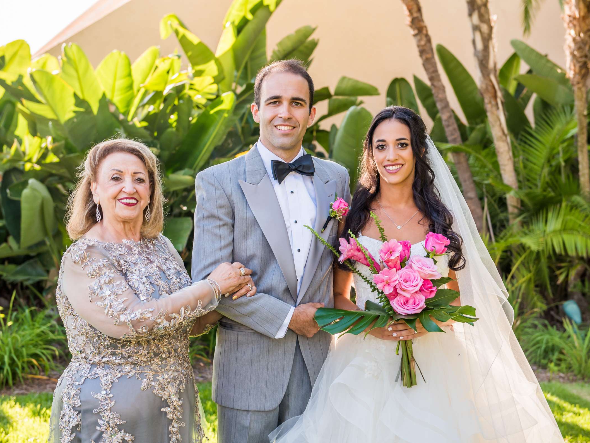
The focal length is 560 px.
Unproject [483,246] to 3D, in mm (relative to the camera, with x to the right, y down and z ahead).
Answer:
(928, 125, 2776)

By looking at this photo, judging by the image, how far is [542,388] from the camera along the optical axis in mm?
4963

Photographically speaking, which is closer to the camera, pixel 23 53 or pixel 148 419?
pixel 148 419

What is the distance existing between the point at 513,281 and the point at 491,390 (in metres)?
4.20

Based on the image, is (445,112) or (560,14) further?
(560,14)

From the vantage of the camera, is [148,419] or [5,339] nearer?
[148,419]

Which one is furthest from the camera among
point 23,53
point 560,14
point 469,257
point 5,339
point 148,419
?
point 560,14

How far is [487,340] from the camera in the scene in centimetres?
260

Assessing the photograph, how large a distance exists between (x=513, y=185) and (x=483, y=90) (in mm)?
1137

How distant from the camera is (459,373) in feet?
8.16

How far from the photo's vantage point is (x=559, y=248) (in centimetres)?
619

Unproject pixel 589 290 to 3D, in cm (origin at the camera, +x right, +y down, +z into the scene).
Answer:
(341, 80, 650)

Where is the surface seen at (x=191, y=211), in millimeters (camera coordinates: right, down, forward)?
(-1070, -100, 5862)

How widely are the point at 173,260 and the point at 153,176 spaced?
39 cm

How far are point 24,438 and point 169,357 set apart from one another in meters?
2.05

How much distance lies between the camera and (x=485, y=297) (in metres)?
2.65

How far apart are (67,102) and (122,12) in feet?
12.3

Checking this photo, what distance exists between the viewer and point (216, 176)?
2521 millimetres

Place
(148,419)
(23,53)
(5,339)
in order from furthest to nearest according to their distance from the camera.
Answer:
(23,53)
(5,339)
(148,419)

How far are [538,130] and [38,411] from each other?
6.14 meters

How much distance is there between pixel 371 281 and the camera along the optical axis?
2495 millimetres

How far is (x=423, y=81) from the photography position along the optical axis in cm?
799

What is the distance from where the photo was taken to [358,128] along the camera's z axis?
18.3 ft
